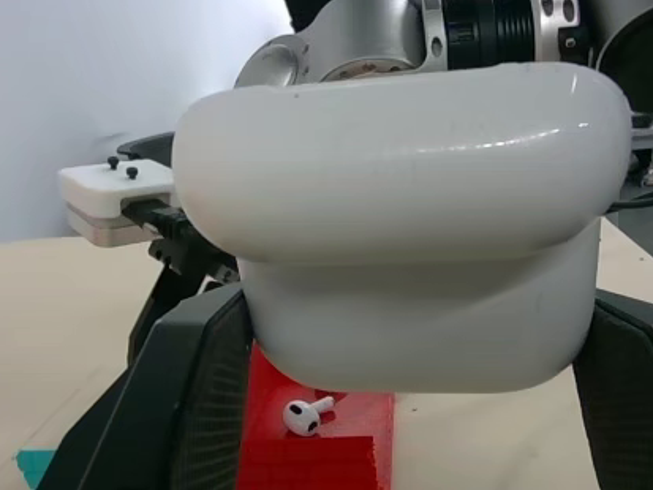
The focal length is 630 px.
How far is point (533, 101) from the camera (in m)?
0.07
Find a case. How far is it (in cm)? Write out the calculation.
Pixel: (397, 233)
Endpoints: (229, 251), (597, 220)
Size in pixels = sqrt((597 - 229)^2 + (251 - 220)^2) = 369 px
Actual size: about 4.6 cm
Depth = focal length * actual size / size in pixels = 630 * 4.6 / 369 = 7.9 cm
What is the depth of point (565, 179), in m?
0.07
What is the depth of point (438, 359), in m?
0.09
